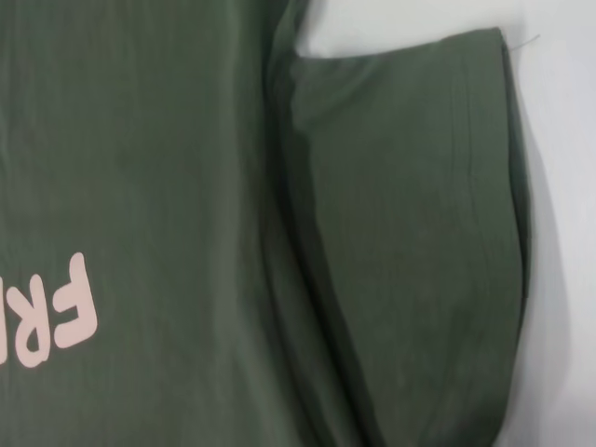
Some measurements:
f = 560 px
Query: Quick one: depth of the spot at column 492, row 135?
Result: About 197 mm.
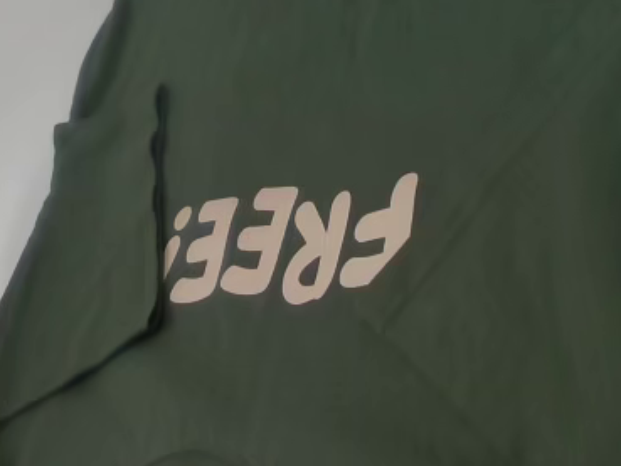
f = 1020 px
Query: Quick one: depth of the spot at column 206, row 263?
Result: About 485 mm.
